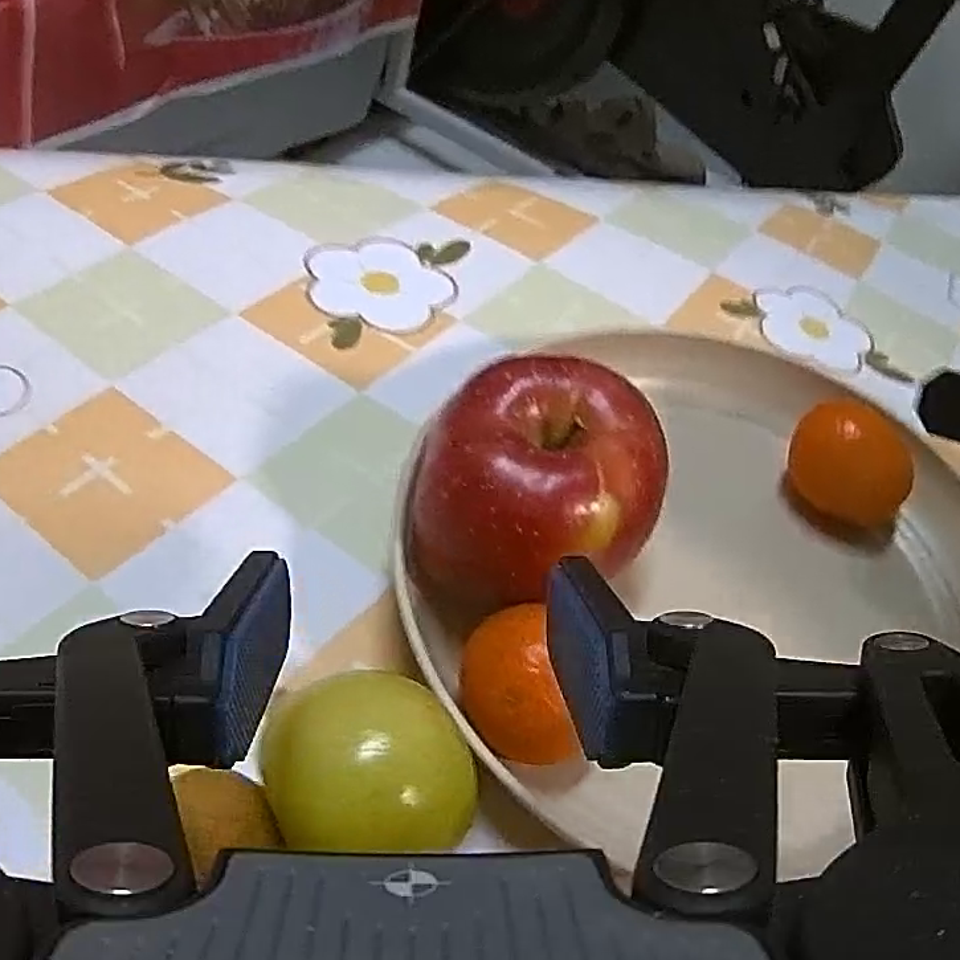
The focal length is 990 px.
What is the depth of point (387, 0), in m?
1.210
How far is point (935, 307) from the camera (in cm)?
41.7
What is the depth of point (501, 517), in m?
0.219
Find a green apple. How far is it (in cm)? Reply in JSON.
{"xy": [368, 760], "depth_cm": 17.9}
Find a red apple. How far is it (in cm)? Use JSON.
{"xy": [536, 476], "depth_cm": 22.1}
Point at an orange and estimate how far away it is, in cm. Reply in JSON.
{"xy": [852, 462], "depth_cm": 28.2}
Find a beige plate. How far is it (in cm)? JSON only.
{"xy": [951, 588], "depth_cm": 27.2}
